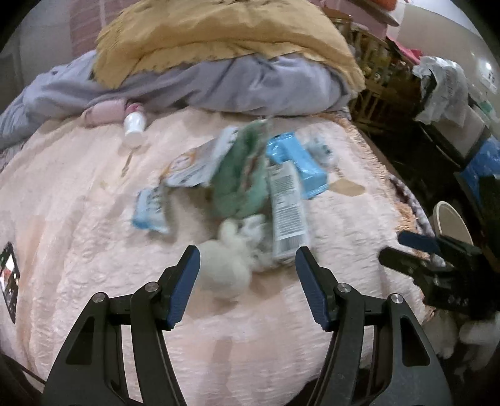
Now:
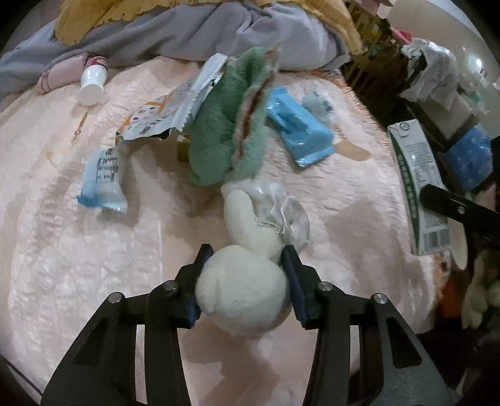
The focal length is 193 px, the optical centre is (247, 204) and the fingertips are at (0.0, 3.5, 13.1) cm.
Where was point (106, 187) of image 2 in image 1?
[154, 216]
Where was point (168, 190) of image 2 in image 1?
[198, 221]
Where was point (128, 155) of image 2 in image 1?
[169, 193]
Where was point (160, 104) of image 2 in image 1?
[191, 155]
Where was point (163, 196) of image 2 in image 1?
[194, 224]
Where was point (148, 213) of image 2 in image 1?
[183, 235]
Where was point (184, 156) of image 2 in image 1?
[209, 198]
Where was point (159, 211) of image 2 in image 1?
[191, 235]
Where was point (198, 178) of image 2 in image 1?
[219, 214]
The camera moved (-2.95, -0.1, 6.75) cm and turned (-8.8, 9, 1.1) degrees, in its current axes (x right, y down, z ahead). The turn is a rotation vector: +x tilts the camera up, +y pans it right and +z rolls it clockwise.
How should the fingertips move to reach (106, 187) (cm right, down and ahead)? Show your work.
In image 1: (154, 216)
Lens distortion: too large to triangulate
Depth by eye ≈ 12.2 cm
Right of the camera ≈ -11.0 cm
Down from the camera ≈ -1.3 cm
From the fingertips = (right, down, depth) − fingertips = (-11.0, -1.3, 12.2) − (0.0, 3.5, 13.1) = (-11.0, -4.8, -0.9) cm
Would closing now pinch that exact spot? no
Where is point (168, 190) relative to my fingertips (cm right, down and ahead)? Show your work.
In image 1: (198, 221)
Lens distortion: small
Corrected for the turn = (198, 221) rotated by (8.8, -9, -1.1) degrees = (164, 193)
Shift in x = 164 − 168 = -4 px, too small to triangulate
Depth by eye ≈ 15.9 cm
Right of the camera ≈ -6.9 cm
Down from the camera ≈ -1.2 cm
From the fingertips = (right, down, depth) − fingertips = (-6.9, -1.2, 15.9) − (0.0, 3.5, 13.1) = (-6.9, -4.7, 2.8) cm
Would closing now pinch that exact spot? no
